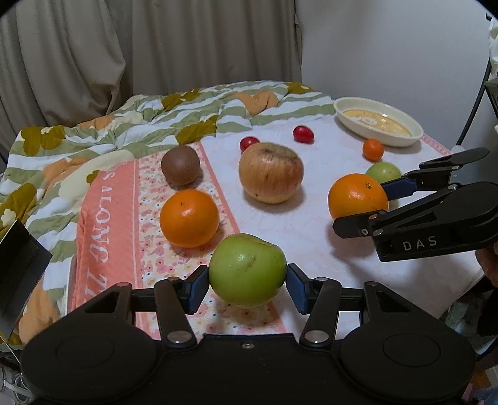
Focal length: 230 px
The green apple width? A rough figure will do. 5cm
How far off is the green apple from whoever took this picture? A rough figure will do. 13cm
